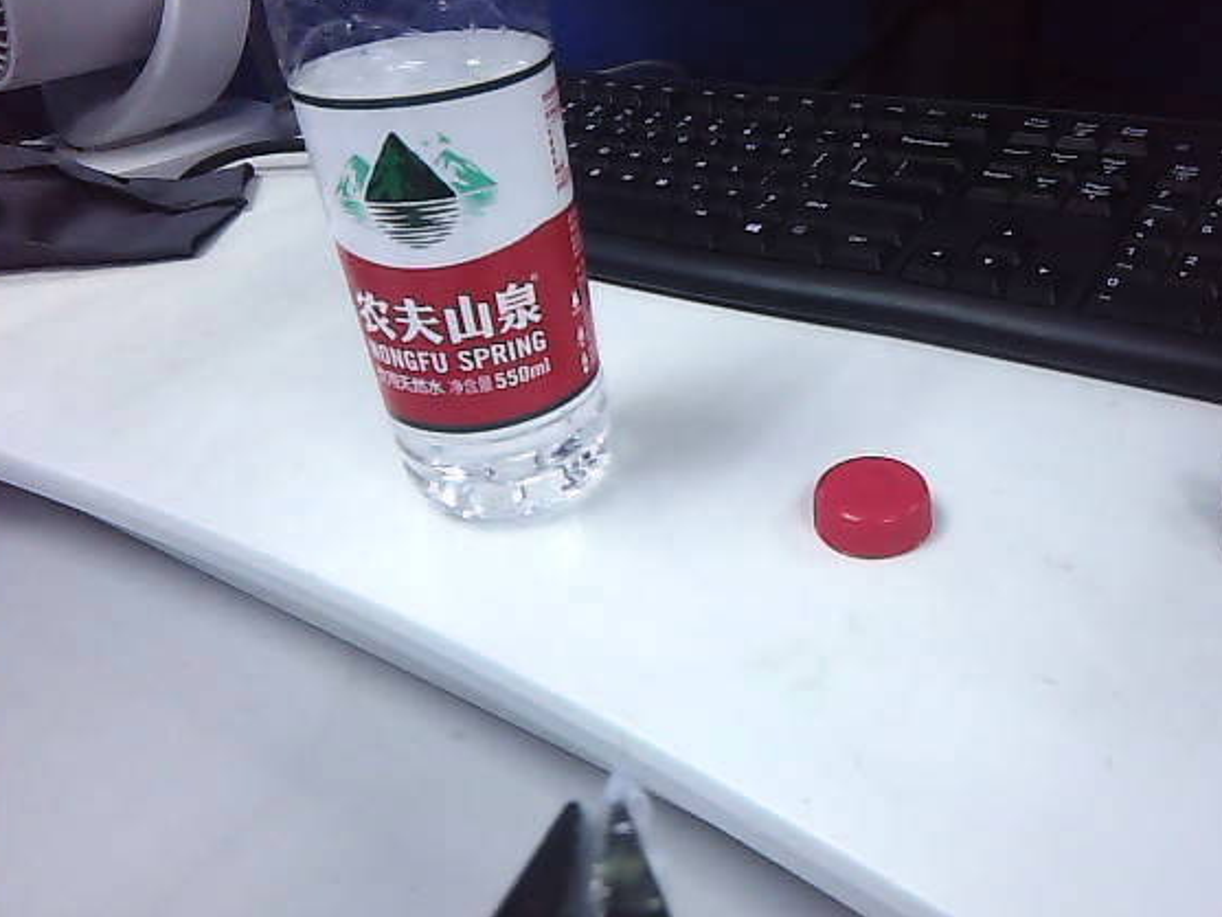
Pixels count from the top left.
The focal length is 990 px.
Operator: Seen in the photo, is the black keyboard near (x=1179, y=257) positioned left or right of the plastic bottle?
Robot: right
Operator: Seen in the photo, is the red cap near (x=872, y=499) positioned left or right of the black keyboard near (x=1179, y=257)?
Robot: left
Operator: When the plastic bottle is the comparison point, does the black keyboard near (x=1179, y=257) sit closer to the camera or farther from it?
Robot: farther
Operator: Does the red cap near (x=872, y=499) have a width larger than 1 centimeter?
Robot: yep
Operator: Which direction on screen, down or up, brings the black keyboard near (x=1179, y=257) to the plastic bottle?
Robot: up
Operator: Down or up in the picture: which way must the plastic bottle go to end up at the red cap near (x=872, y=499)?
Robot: down
